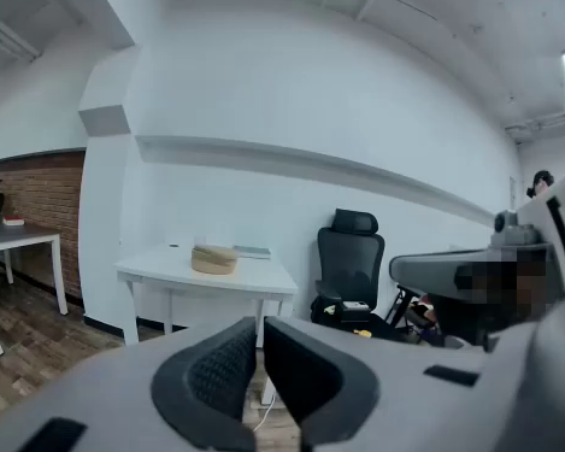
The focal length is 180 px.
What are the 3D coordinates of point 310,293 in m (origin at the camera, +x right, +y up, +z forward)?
(0.221, -0.522, 1.372)

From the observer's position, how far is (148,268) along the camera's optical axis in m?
0.63

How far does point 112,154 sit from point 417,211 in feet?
8.17

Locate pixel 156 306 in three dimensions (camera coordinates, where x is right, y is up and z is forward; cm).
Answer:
(-96.7, -64.4, 114.4)

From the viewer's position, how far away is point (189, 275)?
2.146 feet

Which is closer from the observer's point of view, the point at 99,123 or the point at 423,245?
the point at 99,123

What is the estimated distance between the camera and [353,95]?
116.4 cm

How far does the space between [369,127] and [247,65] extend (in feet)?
3.19

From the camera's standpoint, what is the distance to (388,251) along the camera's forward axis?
1.49 m

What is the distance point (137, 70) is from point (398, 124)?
6.367 feet

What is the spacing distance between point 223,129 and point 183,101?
355 mm

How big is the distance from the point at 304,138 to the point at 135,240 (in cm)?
138.3

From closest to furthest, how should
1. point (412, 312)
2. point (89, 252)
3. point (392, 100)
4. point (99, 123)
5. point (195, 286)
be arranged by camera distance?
point (195, 286) < point (99, 123) < point (89, 252) < point (392, 100) < point (412, 312)

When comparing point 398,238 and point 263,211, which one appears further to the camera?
point 398,238

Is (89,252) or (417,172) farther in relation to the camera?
(417,172)

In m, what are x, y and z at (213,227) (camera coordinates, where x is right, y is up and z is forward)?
(-0.473, -0.009, 1.195)

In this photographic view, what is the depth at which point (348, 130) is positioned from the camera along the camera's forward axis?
1.17 metres

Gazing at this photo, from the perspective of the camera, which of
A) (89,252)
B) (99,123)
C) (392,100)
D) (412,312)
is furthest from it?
(412,312)

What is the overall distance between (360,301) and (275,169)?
1.11m

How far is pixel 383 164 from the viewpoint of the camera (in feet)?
4.08

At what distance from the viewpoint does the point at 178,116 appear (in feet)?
3.10

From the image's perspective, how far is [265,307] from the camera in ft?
3.98

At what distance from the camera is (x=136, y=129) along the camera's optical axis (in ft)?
2.92
